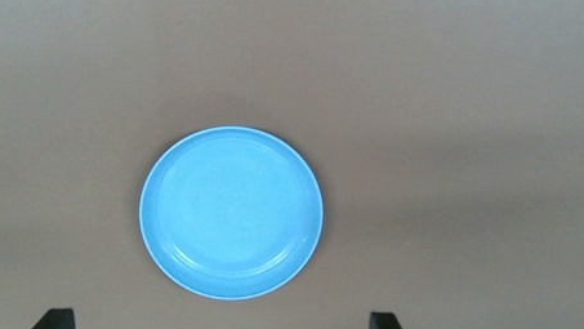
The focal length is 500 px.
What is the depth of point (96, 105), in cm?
52.9
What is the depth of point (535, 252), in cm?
57.9
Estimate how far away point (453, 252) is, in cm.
57.6
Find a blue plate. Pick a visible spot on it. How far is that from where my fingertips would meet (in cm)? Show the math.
Where the fingertips would meet: at (226, 323), depth ≈ 16.4 cm
Blue plate: at (232, 198), depth ≈ 54.9 cm
Forward = object depth - fingertip depth = 54.9 - 16.4 = 38.5 cm
Right of the fingertips ≈ -1.9 cm
Down from the fingertips ≈ 0.2 cm
Total distance = √(forward² + right² + down²) = √(38.5² + (-1.9)² + 0.2²) = 38.5 cm
